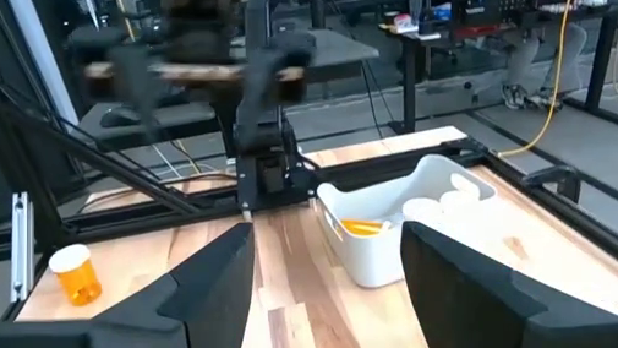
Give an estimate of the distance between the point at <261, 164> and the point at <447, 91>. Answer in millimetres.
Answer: 3325 millimetres
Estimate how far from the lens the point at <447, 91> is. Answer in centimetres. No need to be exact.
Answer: 360 centimetres
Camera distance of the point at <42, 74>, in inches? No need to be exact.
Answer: 112 inches
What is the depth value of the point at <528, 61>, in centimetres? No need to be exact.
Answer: 296 centimetres
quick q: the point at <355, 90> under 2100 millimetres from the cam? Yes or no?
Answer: No
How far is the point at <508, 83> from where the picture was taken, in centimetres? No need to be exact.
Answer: 313 centimetres
